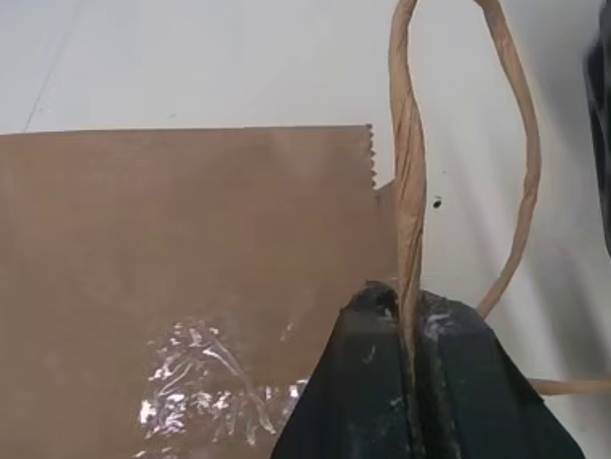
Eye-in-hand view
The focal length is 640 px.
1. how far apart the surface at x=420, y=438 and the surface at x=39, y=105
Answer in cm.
38 cm.
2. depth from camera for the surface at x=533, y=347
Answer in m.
0.17 m.
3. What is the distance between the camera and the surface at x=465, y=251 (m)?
0.20 m.
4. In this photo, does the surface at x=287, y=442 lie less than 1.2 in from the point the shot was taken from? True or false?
False.
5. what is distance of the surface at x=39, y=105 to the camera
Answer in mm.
392 mm.
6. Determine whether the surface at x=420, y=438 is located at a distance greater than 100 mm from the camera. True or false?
False.
